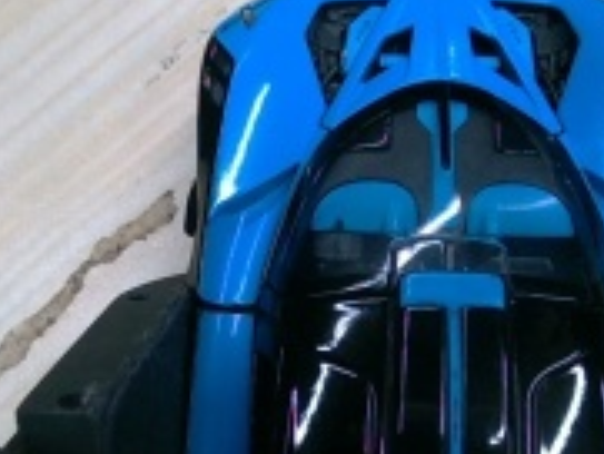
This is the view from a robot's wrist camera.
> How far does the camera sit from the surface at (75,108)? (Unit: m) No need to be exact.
roughly 0.14 metres
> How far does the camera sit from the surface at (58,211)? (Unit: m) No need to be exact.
roughly 0.13 metres
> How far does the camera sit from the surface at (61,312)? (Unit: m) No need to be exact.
roughly 0.13 metres
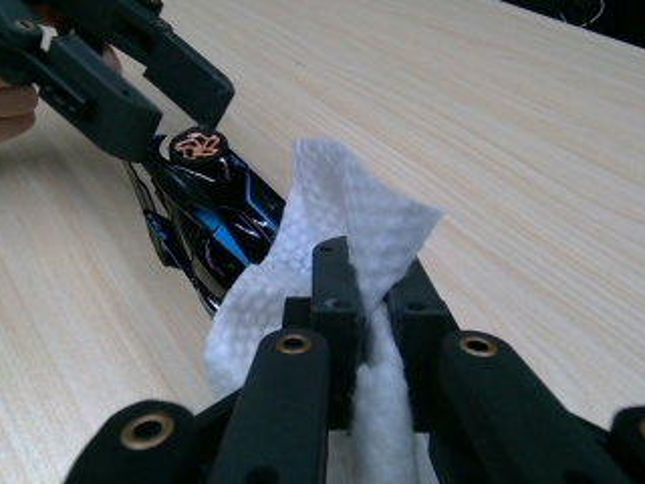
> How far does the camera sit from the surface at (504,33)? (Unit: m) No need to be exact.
roughly 0.40 metres
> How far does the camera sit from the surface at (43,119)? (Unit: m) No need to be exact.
roughly 0.28 metres
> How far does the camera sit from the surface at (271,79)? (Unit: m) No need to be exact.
roughly 0.33 metres
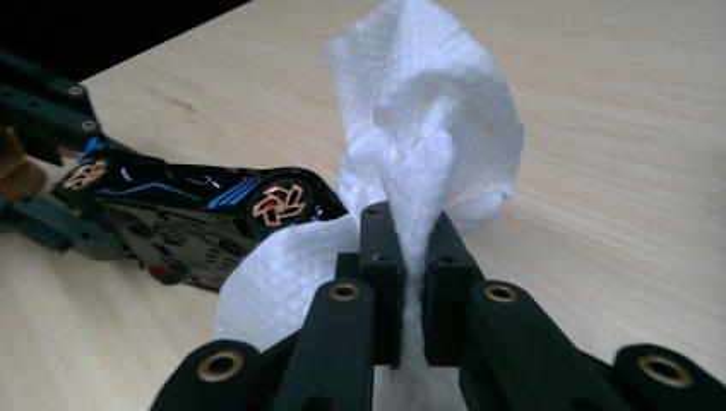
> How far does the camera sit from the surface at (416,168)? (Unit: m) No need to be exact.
roughly 0.09 metres
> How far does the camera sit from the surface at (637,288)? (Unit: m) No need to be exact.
roughly 0.14 metres
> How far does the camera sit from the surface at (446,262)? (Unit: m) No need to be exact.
roughly 0.08 metres
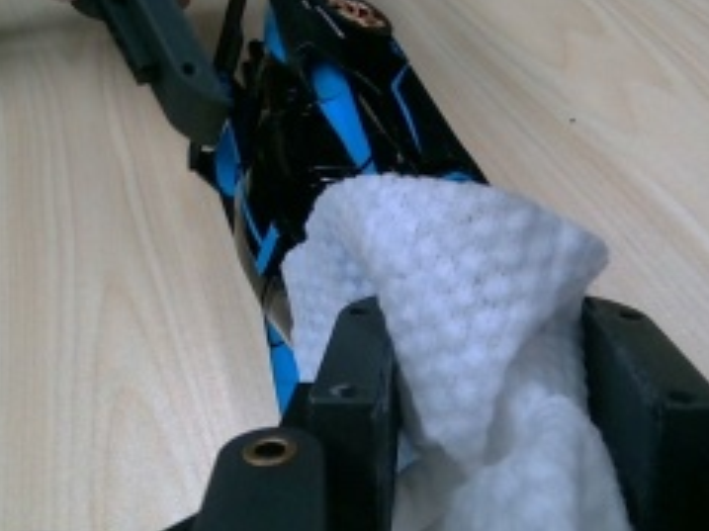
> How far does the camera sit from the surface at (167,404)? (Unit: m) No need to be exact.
roughly 0.17 metres
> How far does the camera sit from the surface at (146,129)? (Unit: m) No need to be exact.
roughly 0.26 metres
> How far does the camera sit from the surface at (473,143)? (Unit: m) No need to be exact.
roughly 0.21 metres
